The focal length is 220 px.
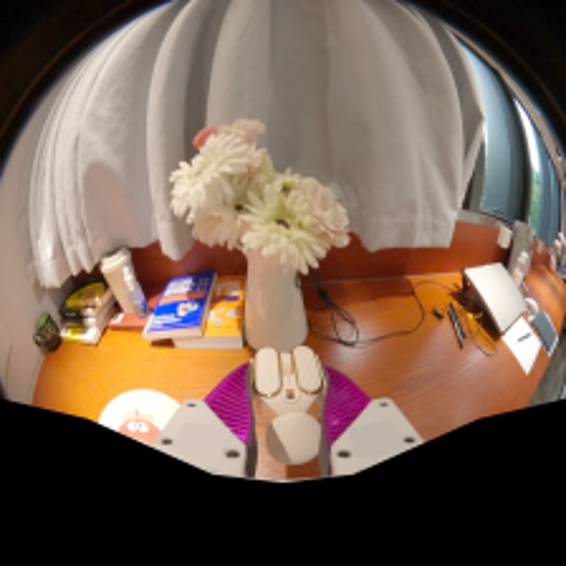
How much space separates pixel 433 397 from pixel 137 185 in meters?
0.735

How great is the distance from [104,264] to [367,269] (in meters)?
0.689

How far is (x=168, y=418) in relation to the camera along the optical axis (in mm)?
277

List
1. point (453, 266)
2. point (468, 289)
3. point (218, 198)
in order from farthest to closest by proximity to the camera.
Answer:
1. point (453, 266)
2. point (468, 289)
3. point (218, 198)

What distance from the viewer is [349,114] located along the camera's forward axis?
0.312 meters

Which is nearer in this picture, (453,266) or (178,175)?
(178,175)

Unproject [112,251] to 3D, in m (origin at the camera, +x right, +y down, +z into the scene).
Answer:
(-0.407, -0.073, 0.403)

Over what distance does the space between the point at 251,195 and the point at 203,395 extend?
12.81 inches

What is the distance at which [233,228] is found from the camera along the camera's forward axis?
241 millimetres

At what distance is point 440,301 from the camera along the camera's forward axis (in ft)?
1.700

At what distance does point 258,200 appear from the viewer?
24.1cm

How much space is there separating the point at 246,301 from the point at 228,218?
18.7 centimetres

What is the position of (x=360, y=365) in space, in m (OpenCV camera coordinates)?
(0.144, 0.156, 0.379)

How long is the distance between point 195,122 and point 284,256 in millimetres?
324

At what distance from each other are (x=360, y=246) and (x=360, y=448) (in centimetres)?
55.7

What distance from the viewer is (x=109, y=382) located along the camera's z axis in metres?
0.315

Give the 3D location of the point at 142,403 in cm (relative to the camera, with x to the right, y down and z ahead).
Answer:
(-25.6, 22.0, 29.3)

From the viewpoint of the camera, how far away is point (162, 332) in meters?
0.387

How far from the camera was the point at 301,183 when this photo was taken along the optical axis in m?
0.255

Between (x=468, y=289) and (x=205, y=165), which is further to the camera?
(x=468, y=289)

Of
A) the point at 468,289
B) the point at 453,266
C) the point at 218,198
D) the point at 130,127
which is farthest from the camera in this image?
the point at 453,266

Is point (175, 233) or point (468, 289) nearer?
point (175, 233)

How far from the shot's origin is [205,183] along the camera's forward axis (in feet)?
0.666
